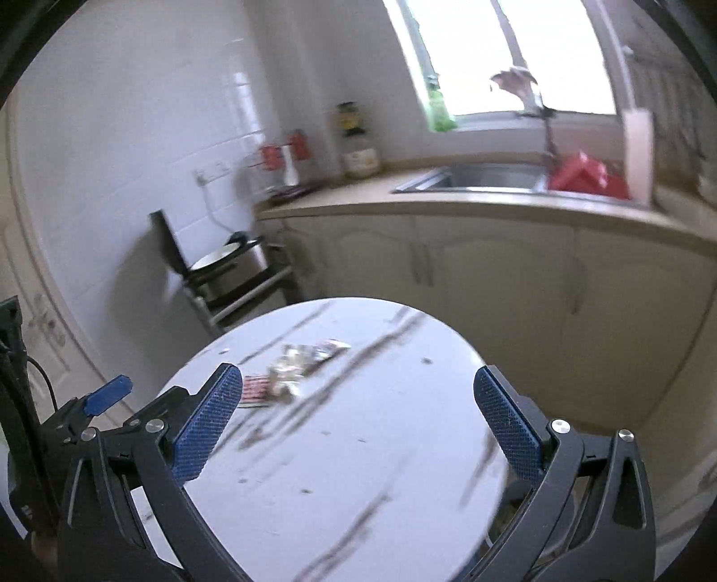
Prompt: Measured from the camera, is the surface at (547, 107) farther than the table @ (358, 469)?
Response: Yes.

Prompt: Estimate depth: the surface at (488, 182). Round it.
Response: Approximately 94 cm.

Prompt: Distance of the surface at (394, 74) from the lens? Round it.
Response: It's 100 cm away.

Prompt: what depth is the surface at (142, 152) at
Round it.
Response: About 85 cm.

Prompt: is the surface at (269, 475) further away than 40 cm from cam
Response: No.

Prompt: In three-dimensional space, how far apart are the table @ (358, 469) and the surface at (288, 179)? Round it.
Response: About 126 cm, straight-line.

